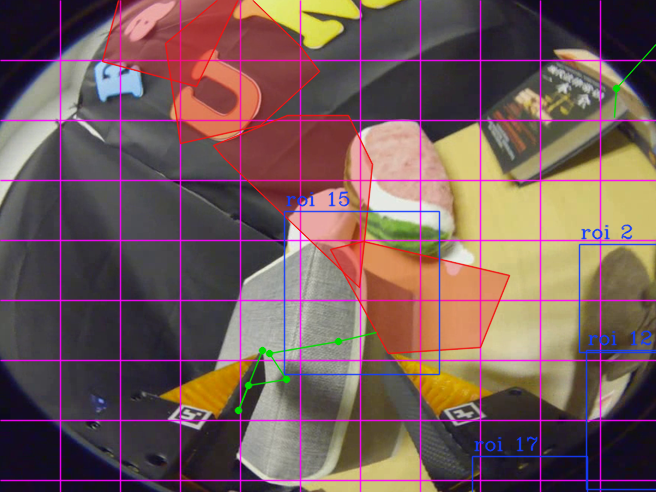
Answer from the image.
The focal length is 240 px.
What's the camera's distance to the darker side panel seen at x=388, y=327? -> 22.7 centimetres
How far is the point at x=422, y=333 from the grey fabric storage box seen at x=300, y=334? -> 18.5 centimetres
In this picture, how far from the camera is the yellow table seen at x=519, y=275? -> 20.9 centimetres
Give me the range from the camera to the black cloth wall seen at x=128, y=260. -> 72.8 centimetres
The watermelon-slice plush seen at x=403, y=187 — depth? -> 27.9 centimetres
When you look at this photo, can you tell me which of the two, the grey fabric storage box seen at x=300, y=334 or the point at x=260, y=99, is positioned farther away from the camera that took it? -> the point at x=260, y=99
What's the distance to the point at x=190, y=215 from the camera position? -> 89.3 centimetres
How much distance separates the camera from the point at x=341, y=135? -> 61.1 centimetres
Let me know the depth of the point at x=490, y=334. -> 20.1 centimetres
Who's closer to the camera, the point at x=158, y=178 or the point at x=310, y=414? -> the point at x=310, y=414
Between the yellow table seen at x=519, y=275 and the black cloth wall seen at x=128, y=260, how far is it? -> 114.7 centimetres
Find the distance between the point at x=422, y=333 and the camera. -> 27.2 centimetres
